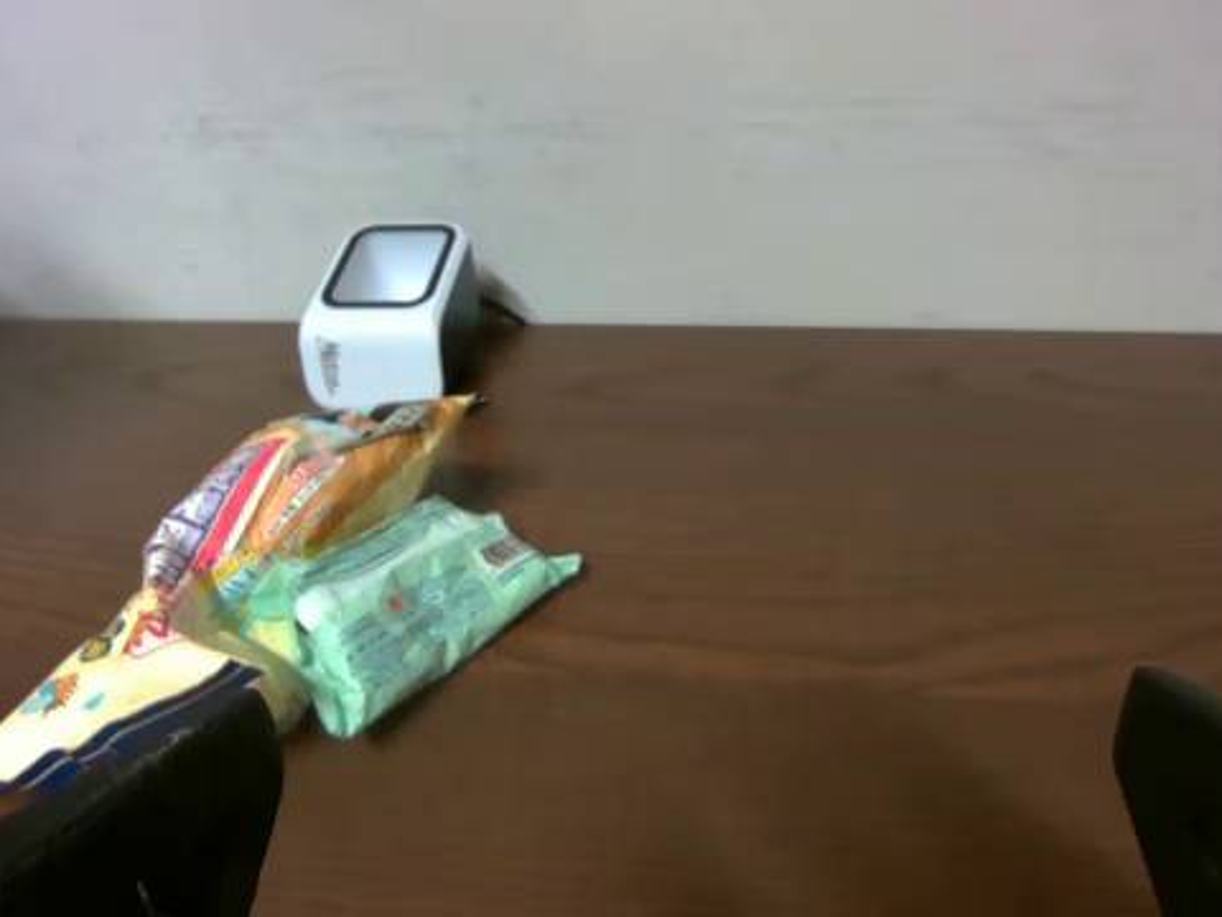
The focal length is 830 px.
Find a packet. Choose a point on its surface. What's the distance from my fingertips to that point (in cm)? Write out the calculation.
Where the fingertips would meet: at (678, 758), depth ≈ 9.5 cm
Packet: at (408, 597), depth ≈ 31.5 cm
Ahead = object depth − fingertip depth = 31.5 − 9.5 = 22.0 cm
Right of the fingertips ≈ -10.3 cm
Down from the fingertips ≈ 1.9 cm
Total distance = √(ahead² + right² + down²) = √(22.0² + (-10.3)² + 1.9²) = 24.4 cm
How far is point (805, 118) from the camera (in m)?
0.54
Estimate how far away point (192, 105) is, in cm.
56.7
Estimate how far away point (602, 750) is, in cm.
29.2
